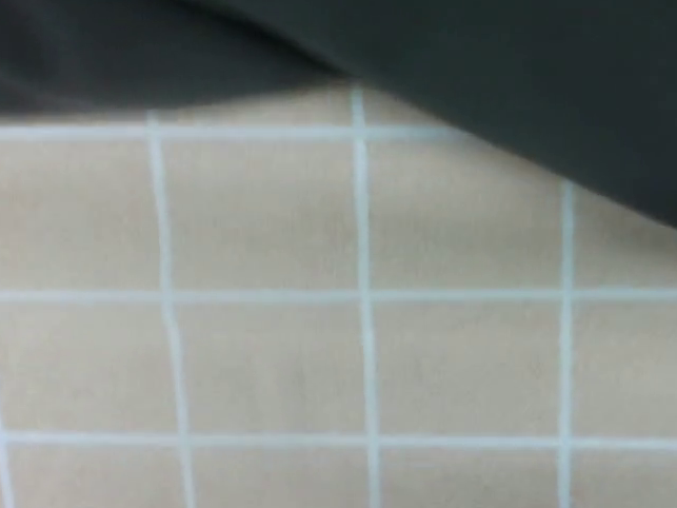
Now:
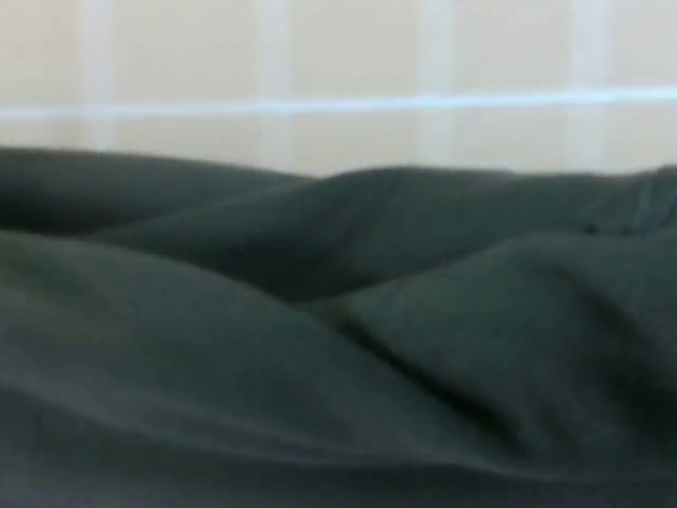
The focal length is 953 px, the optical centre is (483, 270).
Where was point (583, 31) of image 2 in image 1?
out of view
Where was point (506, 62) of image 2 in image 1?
out of view
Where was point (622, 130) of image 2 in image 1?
out of view
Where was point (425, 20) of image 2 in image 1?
out of view
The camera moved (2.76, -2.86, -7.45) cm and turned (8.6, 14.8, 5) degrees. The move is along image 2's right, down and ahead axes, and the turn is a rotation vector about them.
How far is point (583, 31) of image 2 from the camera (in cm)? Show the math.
Match in image 1: out of view, so can't triangulate
Depth by eye ≈ 28.9 cm
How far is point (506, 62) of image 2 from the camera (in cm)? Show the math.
Match in image 1: out of view, so can't triangulate
Depth by eye ≈ 28.5 cm
